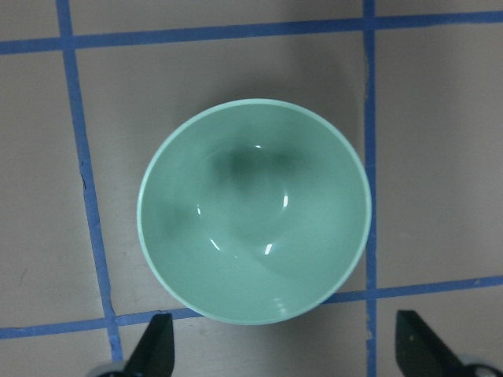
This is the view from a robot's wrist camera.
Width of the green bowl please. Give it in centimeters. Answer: 15cm
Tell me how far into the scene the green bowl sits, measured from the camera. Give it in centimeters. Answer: 31cm
